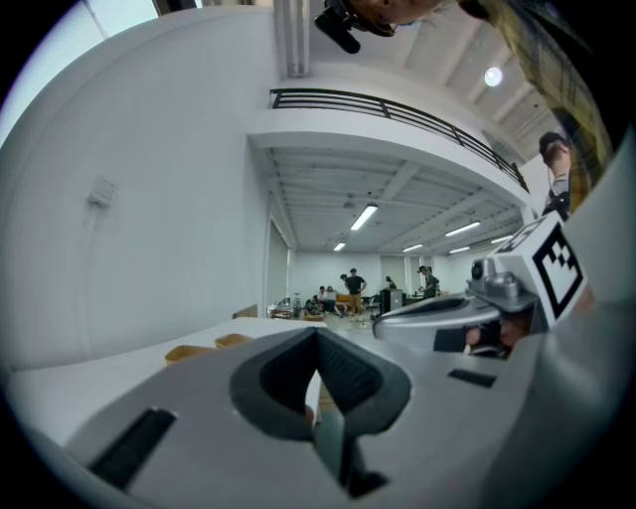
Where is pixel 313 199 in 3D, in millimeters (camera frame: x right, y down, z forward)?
(-77, -1084, 2895)

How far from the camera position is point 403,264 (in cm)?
425.7

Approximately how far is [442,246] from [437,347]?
5.453 metres

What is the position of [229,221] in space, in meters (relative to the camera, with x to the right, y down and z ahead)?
(-0.728, -0.265, 1.116)

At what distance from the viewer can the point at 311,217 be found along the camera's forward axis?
368.1 centimetres

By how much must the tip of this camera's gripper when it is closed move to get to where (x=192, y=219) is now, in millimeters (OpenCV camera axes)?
(-709, -245, 575)

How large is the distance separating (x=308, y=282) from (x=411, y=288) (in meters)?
3.154

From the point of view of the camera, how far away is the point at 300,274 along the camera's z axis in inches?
176.74

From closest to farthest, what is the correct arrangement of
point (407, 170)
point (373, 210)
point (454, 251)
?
point (407, 170) < point (373, 210) < point (454, 251)

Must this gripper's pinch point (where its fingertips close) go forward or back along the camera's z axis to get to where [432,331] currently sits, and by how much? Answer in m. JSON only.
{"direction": "back", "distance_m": 0.023}

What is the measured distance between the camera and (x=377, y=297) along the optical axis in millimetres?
4014

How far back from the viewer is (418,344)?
0.092m

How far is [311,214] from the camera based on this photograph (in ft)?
11.573

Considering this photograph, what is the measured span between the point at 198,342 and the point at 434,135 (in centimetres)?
277.0

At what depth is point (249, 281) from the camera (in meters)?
1.595

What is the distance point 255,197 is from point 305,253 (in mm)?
2996

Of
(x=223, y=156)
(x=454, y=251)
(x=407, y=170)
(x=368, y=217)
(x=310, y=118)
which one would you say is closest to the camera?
(x=223, y=156)

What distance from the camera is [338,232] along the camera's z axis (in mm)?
4444

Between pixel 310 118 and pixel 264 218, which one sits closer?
pixel 310 118

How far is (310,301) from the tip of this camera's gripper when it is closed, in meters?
4.411

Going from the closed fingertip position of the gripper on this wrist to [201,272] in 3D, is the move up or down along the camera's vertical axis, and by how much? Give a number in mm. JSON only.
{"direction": "down", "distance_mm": 66}

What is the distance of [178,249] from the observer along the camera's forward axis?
587 mm

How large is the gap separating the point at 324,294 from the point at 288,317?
190.8 centimetres

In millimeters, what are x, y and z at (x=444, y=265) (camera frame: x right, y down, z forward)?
(4077, 406, 3931)

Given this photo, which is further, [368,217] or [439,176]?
[368,217]

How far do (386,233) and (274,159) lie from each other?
3605 millimetres
